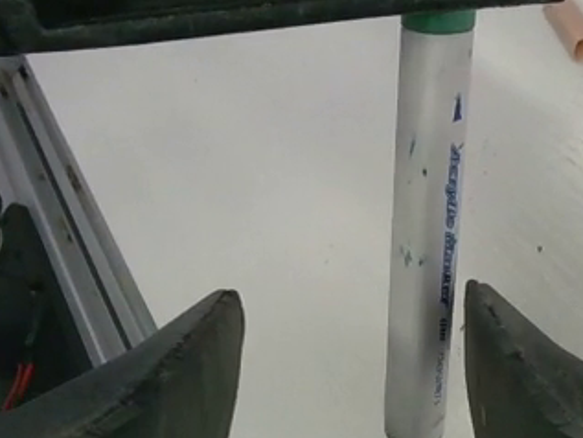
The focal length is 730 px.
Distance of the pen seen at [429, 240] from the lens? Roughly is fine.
approx. 13 cm
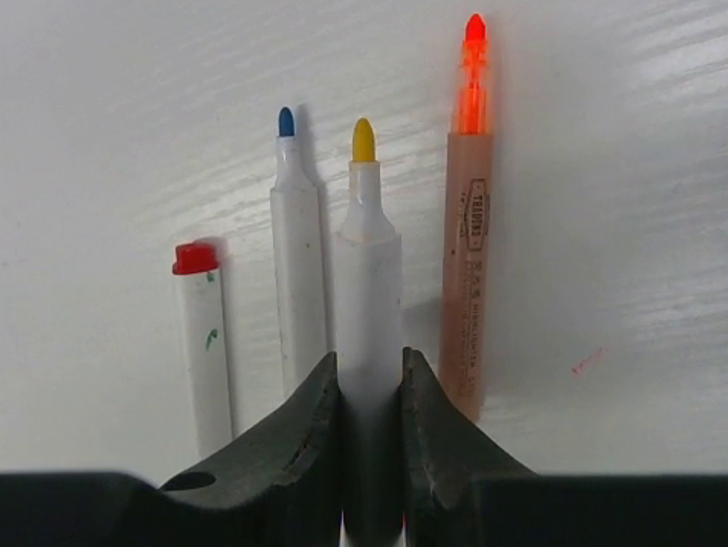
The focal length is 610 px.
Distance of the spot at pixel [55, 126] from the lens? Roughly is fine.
approx. 18 cm
